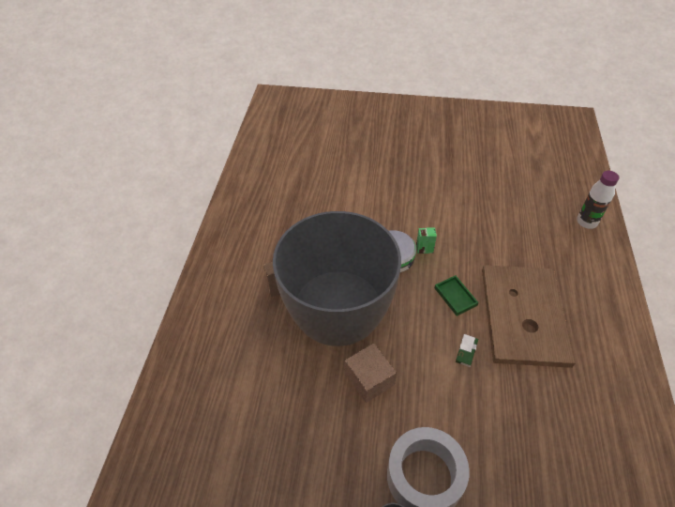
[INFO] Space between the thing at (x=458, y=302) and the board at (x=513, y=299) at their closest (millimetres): 16
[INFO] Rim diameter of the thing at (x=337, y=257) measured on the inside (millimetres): 198
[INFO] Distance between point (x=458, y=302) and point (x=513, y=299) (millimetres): 96
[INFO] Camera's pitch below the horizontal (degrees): 51
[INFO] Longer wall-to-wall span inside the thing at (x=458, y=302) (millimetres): 64
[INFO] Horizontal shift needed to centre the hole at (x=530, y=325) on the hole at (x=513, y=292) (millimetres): 71
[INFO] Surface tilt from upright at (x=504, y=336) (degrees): 90
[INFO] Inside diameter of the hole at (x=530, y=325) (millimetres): 28
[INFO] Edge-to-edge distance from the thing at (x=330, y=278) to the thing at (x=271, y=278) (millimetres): 13
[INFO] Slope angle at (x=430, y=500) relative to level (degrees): 0
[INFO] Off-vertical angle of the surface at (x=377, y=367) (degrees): 90
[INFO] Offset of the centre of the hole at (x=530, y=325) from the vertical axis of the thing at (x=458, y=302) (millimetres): 137
